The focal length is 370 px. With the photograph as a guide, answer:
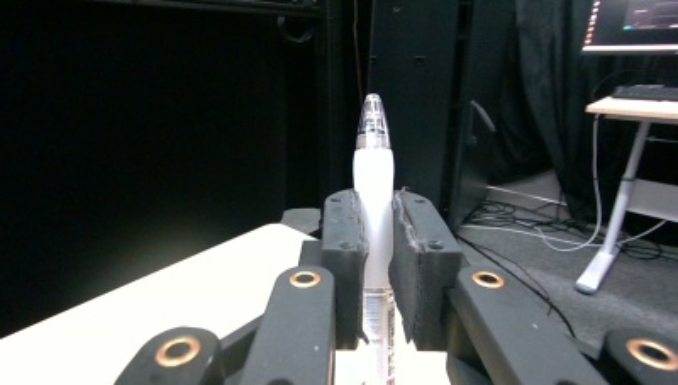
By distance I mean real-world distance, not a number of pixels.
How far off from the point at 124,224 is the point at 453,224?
139.8 cm

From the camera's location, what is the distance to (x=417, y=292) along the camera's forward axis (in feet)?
0.252

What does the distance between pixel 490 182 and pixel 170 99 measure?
1.946 metres

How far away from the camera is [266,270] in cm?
52.8

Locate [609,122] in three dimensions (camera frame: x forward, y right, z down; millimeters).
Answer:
(1706, 1267, -326)

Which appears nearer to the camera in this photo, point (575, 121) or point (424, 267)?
point (424, 267)

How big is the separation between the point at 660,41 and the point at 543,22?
0.589 metres

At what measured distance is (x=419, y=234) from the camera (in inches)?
3.18

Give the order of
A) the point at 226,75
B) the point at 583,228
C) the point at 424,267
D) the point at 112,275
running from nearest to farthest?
the point at 424,267
the point at 112,275
the point at 226,75
the point at 583,228

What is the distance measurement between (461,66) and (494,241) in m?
0.884

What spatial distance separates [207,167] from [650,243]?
2.029m

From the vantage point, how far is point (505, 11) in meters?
1.814

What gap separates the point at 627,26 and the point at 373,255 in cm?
190.6

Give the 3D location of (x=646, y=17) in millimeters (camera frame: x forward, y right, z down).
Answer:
(1418, 1193, -677)

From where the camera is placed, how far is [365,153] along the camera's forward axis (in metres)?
0.102

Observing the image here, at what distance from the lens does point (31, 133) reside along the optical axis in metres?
0.774

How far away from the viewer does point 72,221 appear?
0.871 m

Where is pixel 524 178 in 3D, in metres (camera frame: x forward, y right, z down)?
(2.193, 1.113, -0.081)

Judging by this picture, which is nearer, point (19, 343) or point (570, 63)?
point (19, 343)

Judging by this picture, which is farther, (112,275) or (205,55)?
(205,55)

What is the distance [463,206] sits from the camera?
1864mm

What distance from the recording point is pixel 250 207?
1334 mm

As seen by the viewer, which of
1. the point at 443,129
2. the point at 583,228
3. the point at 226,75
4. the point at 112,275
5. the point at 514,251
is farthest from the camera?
the point at 583,228
